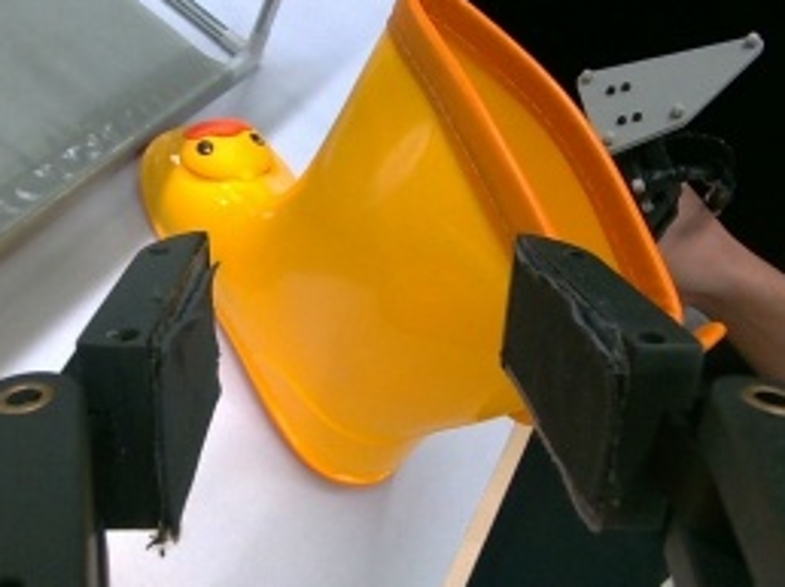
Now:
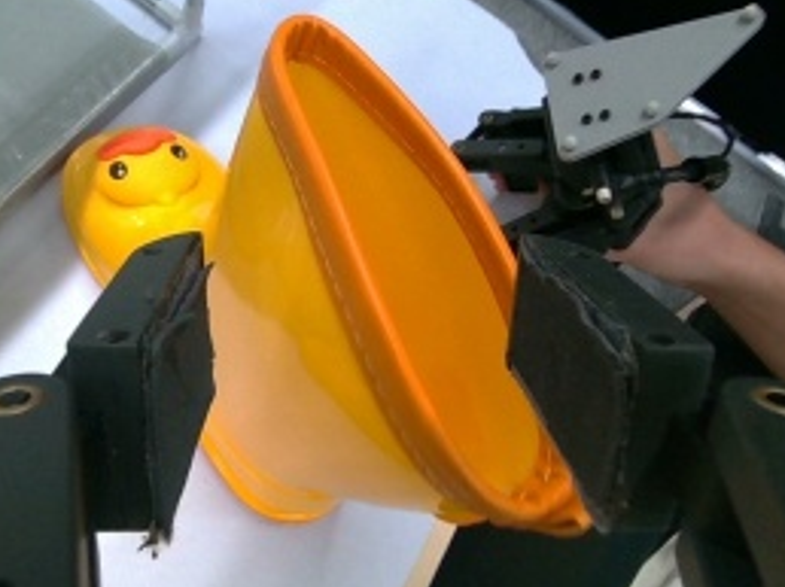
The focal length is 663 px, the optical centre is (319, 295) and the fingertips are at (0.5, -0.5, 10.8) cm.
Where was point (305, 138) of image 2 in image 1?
[455, 72]
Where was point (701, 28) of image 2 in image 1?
[712, 53]
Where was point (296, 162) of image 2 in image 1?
[444, 96]
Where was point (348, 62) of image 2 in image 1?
[469, 24]
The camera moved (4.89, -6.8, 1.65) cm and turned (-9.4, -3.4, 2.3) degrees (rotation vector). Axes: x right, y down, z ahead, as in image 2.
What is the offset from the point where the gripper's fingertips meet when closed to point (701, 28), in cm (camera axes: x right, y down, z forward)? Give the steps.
Match in image 1: (712, 53)
Lens distortion: small
With the camera's turn undone = (712, 53) rotated by (9.4, 3.4, -2.3) degrees = (789, -112)
Parallax in y = -112 - 28 = -140 px
Pixels from centre = -112 - 295 = -407 px
Depth = (focal length × move down - pixels from centre × move ahead) / parallax = (663 × (-6.8) - (-407) × 1.65) / (-140) = (-4508.4 - (-671.55)) / (-140) = -3836.85 / (-140) = 27.4 cm
Right of the camera ≈ 16.0 cm
Down from the camera ≈ -11.2 cm
From the fingertips = (right, down, depth) - fingertips = (16.0, -11.2, 27.4) - (0.5, -0.5, 10.8) = (15.5, -10.7, 16.6) cm
Between the fingers? no
